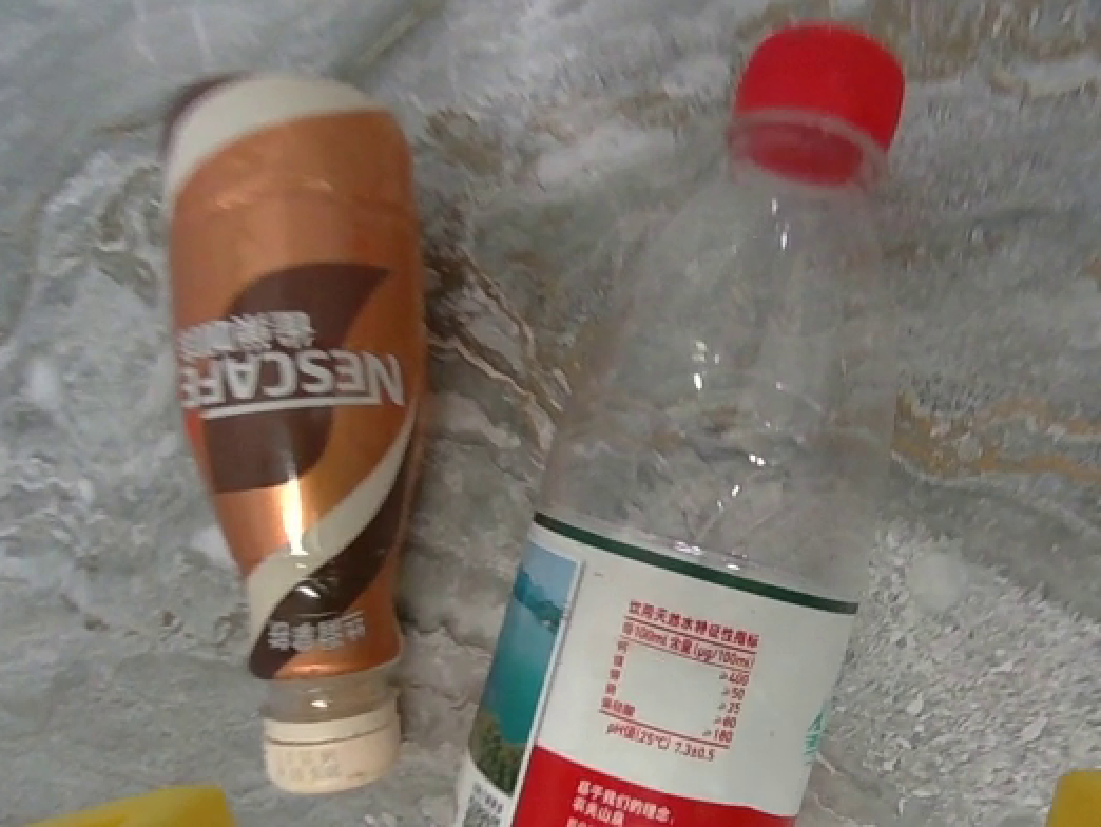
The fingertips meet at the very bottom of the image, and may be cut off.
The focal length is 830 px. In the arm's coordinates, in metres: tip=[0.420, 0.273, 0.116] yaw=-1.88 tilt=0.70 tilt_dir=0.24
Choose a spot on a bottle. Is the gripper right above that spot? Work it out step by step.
Bottle: at (669, 652)
Going straight down, the gripper lands at: (755, 758)
Offset right in the image ≈ -0.011 m
Offset up in the image ≈ 0.018 m
Image right, in the arm's axes = (cos(yaw), sin(yaw)) = (cos(-1.88), sin(-1.88)) = (-0.304, -0.953)
Image up, in the arm's axes = (-sin(yaw), cos(yaw)) = (0.953, -0.304)
Move = offset right × image right + offset up × image up = -0.011 × (-0.304, -0.953) + 0.018 × (0.953, -0.304) = (0.020, 0.005) m
Target = tip + move = (0.420, 0.273) + (0.020, 0.005) = (0.440, 0.278) m
Length of the move = √(0.020² + 0.005²) = 0.021 m
Lined up (within 0.02 m)? 0.021 ≥ 0.02, so no
